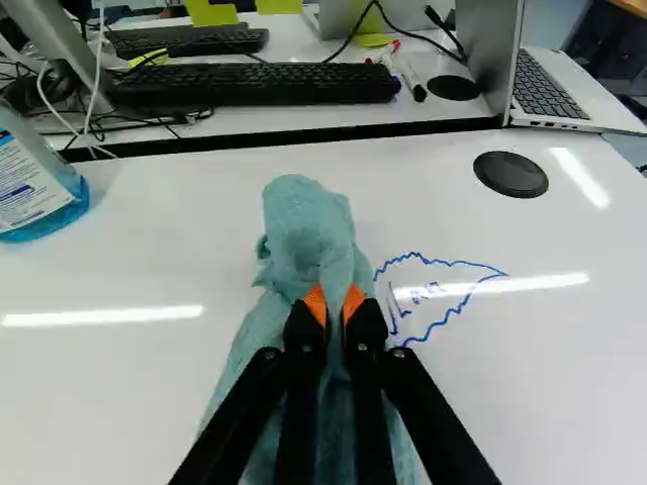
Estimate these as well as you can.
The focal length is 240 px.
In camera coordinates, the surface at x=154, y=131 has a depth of 0.351 m.
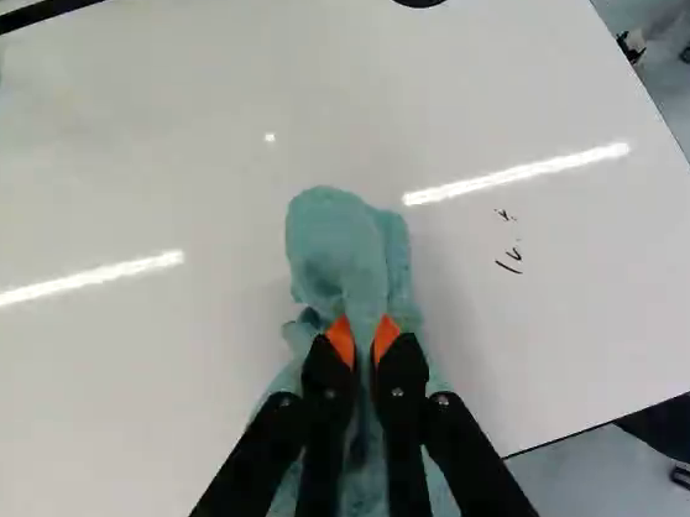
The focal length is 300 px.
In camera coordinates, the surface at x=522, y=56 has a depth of 0.322 m.
